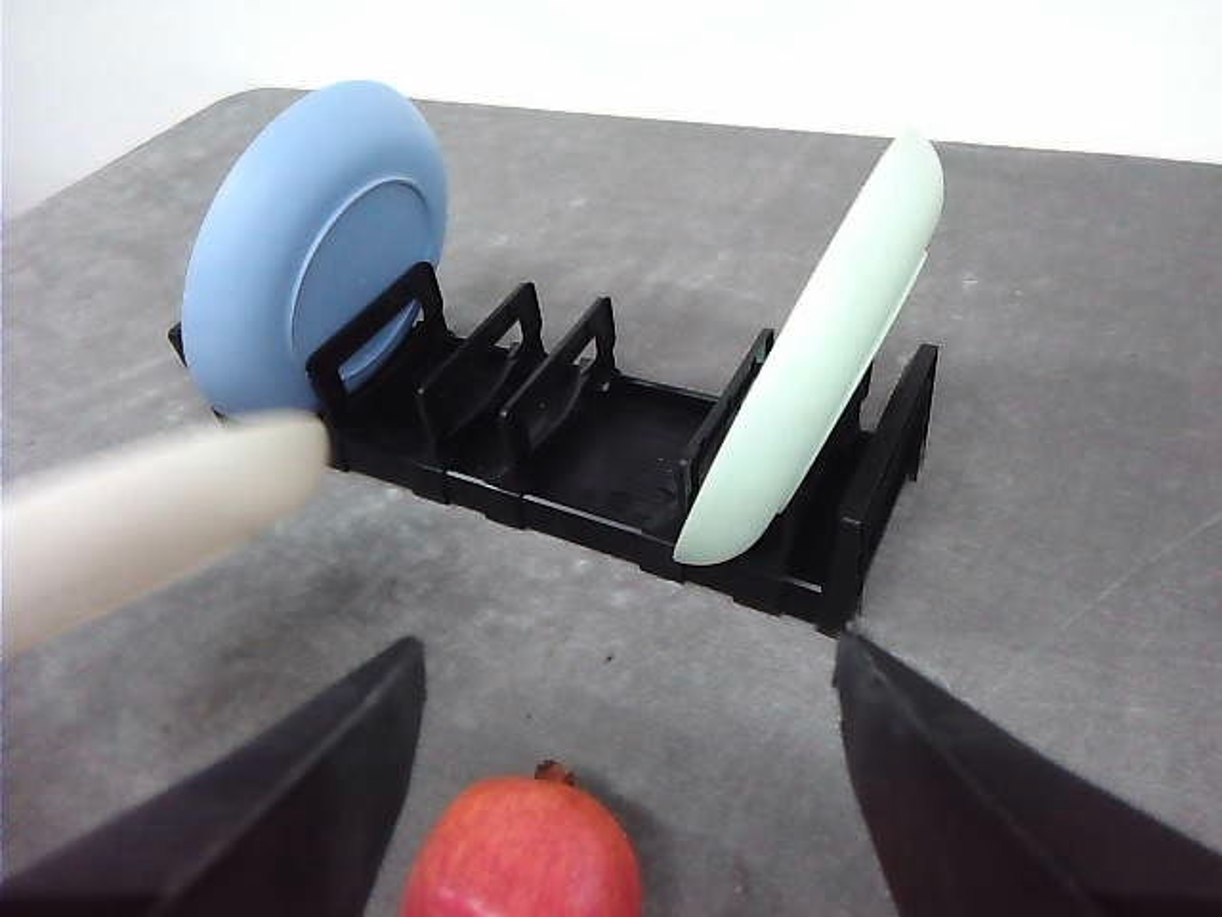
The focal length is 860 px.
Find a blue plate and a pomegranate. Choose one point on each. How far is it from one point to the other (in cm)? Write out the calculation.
Blue plate: at (329, 205), depth: about 41.7 cm
Pomegranate: at (520, 849), depth: about 26.1 cm
Difference across the image: about 26.4 cm
Depth difference = 41.7 - 26.1 = 15.6 cm
Total distance = sqrt(difference across the image^2 + depth difference^2) = sqrt(26.4^2 + 15.6^2) = 30.7 cm
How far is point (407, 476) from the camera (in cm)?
47.9
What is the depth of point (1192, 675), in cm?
35.1
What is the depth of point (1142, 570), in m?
0.389
